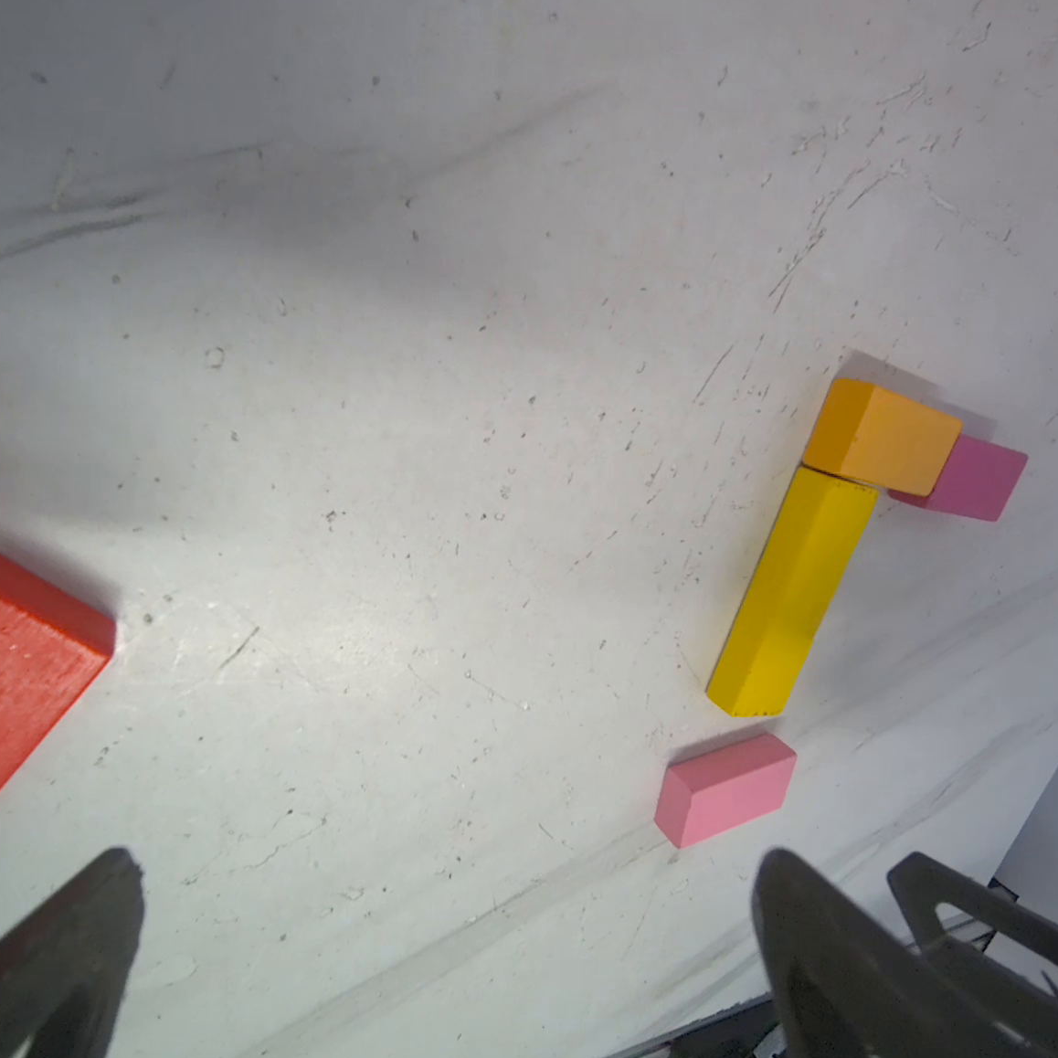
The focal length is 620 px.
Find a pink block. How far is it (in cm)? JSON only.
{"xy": [721, 788], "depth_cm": 24.8}
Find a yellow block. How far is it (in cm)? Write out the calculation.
Pixel: (825, 514)
Edges: (734, 715), (839, 479)
Span in pixels = √((839 - 734)² + (715 - 479)²) = 258 px
Physical span ≈ 8.9 cm
Depth = focal length · physical span / span in pixels = 620 · 8.9 / 258 = 21.4 cm
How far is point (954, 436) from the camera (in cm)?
22.9
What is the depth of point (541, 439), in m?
0.17
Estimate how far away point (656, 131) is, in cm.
15.4
